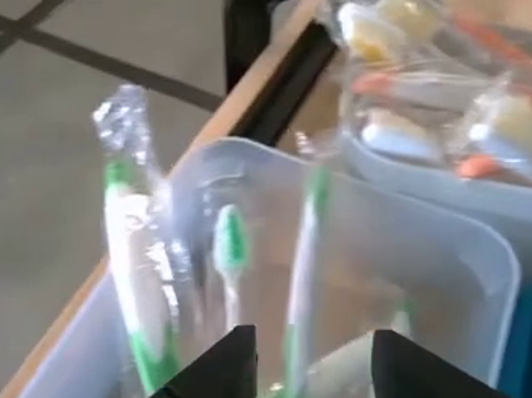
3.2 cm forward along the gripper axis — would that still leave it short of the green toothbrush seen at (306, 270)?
yes

